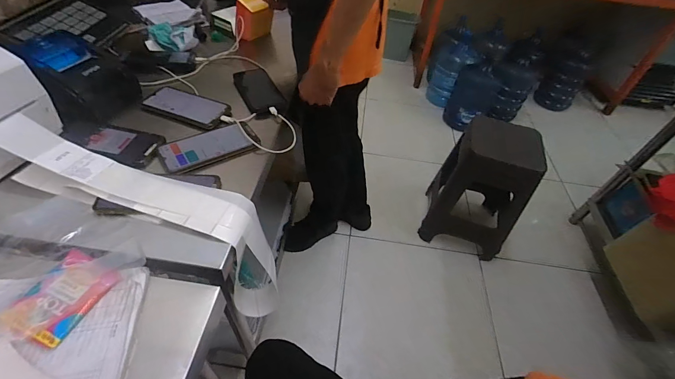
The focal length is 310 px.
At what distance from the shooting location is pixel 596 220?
135.1cm

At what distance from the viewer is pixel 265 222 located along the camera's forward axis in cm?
121.6

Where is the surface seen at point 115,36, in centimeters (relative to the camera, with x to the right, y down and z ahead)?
(-59.5, -41.2, 84.1)

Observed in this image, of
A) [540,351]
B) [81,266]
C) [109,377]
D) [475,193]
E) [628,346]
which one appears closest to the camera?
[109,377]

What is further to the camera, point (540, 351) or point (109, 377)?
point (540, 351)

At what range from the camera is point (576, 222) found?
144.6 cm

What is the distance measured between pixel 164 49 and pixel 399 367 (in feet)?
3.965

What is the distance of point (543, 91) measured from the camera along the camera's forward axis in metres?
2.151

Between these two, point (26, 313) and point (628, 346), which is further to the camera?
point (628, 346)

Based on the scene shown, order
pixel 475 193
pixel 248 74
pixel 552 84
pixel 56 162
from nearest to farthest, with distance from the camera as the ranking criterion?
pixel 56 162 → pixel 248 74 → pixel 475 193 → pixel 552 84

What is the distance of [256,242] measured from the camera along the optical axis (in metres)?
0.528

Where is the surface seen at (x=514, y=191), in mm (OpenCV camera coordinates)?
(644, 7, 1145)

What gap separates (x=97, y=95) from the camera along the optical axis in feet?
1.973

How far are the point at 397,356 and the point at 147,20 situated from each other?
1326 millimetres

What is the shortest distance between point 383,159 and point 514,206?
2.525 ft

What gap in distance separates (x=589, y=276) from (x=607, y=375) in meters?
0.356

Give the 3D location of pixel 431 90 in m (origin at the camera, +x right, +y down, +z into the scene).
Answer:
(0.688, -0.729, 2.300)

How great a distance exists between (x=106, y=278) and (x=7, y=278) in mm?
126

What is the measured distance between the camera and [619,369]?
3.636 ft

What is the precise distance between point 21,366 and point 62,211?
21.6 centimetres

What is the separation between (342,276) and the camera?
131.2cm

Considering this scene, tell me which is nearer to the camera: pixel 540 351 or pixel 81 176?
pixel 81 176

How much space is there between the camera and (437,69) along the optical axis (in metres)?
2.185
